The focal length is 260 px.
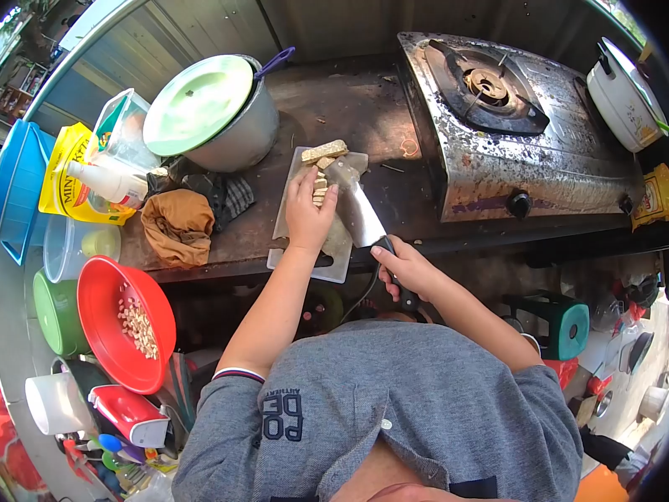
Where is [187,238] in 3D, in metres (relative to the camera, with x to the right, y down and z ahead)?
(-0.281, -0.026, 0.435)

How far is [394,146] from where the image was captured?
45.1 cm

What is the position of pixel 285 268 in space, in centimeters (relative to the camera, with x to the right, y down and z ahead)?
(-7.0, 2.5, 36.7)

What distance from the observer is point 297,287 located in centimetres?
36.6

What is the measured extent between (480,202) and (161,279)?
2.135 feet

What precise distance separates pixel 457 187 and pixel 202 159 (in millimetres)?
438

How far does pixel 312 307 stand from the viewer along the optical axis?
1.025 meters

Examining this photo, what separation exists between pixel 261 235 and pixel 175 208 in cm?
17.4

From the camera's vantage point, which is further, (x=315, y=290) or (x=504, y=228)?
(x=315, y=290)

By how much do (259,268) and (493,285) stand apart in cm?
128.9

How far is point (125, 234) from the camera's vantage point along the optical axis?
0.520m

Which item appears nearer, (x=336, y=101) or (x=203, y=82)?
(x=203, y=82)

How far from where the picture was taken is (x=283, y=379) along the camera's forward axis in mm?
224

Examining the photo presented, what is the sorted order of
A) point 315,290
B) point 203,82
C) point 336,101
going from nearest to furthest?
point 203,82 → point 336,101 → point 315,290

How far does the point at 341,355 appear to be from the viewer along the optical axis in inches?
9.89

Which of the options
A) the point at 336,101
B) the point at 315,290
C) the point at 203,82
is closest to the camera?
the point at 203,82

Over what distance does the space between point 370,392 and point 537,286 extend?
5.360 ft

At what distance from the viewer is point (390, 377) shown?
0.224 meters

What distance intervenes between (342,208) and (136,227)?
0.523 meters

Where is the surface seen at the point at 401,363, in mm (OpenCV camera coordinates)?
(68, 111, 233)

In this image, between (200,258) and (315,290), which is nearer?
(200,258)

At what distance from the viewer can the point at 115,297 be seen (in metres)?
0.502

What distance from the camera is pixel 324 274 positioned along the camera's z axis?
439 millimetres
